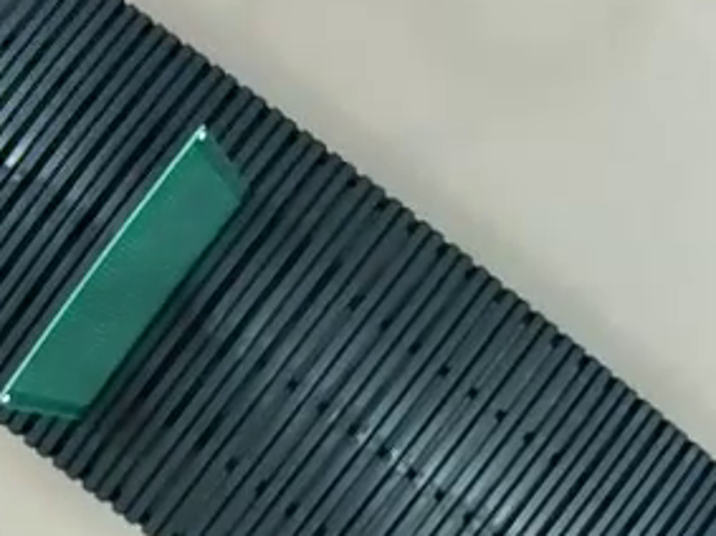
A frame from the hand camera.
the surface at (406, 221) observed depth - 38.6 centimetres
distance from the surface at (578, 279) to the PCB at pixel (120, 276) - 20.8 centimetres
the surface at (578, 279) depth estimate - 41.4 centimetres
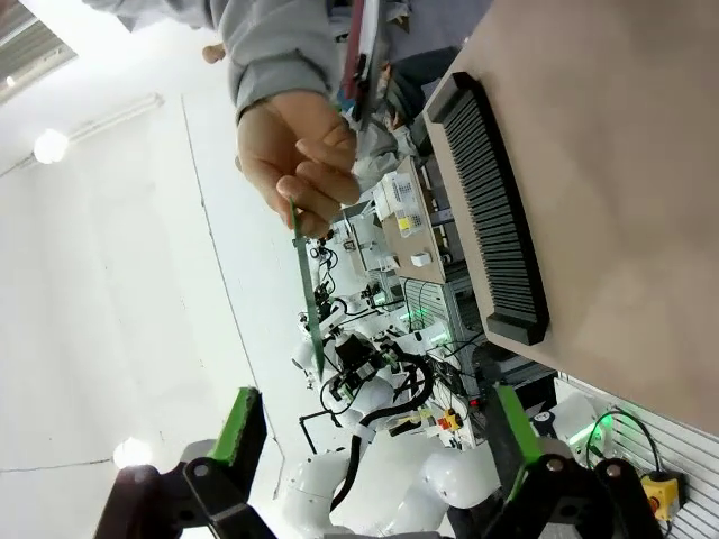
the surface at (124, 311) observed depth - 474.3 centimetres
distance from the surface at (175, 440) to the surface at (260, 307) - 225.7 centimetres
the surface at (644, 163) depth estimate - 33.6 centimetres
